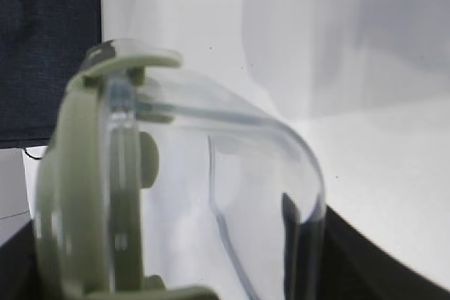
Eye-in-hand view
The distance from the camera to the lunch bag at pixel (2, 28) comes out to 0.388 metres.
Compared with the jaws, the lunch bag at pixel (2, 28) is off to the left.
